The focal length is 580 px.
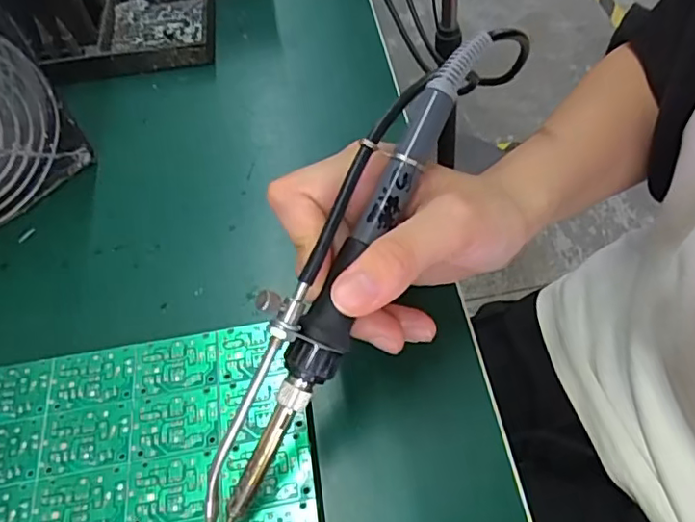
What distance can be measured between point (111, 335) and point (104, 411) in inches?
1.86

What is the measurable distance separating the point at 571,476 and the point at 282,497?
198mm

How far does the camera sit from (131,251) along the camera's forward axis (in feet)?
1.005

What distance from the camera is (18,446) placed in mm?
240

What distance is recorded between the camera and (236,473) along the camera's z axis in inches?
8.98

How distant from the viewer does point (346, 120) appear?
1.204 feet

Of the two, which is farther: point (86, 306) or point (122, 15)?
point (122, 15)

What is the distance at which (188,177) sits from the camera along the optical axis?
0.334 metres

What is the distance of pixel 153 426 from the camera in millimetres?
240

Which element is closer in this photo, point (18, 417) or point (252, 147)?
point (18, 417)

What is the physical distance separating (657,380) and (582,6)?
5.156 feet

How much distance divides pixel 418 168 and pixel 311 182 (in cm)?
4.0

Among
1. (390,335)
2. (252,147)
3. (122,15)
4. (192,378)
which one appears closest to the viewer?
(390,335)

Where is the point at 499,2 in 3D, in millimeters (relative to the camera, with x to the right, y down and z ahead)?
(422, -719, 1582)

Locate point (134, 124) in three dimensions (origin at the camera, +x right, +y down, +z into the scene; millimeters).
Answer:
(-129, -83, 359)

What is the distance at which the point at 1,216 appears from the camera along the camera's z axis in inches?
12.54

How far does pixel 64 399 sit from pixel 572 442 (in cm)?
27.7

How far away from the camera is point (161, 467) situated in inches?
9.09

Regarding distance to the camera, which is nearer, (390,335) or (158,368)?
(390,335)

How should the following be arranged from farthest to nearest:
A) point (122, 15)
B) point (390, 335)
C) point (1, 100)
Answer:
point (122, 15) > point (1, 100) > point (390, 335)

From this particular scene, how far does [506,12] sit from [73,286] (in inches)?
59.61

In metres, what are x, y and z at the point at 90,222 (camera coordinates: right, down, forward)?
(-0.137, -0.021, 0.318)

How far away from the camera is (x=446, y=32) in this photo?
0.884 meters
